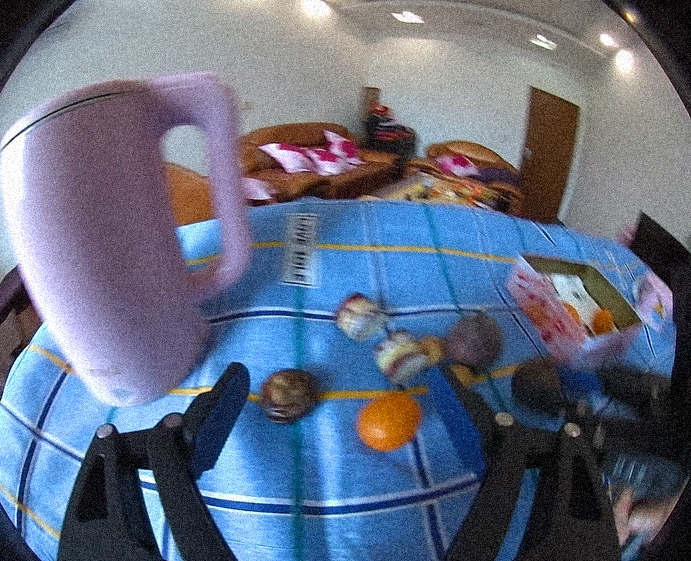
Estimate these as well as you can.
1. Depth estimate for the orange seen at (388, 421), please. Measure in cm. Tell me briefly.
The depth is 13.4 cm.
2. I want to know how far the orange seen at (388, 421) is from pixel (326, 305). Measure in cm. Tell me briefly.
Looks like 12.6 cm.
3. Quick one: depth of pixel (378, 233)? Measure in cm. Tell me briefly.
Close to 28.8 cm.
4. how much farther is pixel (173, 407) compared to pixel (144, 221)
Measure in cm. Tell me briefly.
Depth difference is 3.4 cm.
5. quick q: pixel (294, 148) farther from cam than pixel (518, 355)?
yes
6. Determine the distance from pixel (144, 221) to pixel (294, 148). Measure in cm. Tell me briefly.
roughly 222.0 cm
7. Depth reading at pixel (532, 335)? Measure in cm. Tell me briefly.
It's 22.2 cm away.
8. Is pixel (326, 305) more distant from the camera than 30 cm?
no
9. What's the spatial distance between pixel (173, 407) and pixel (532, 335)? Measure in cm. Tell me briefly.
Looks like 33.6 cm.
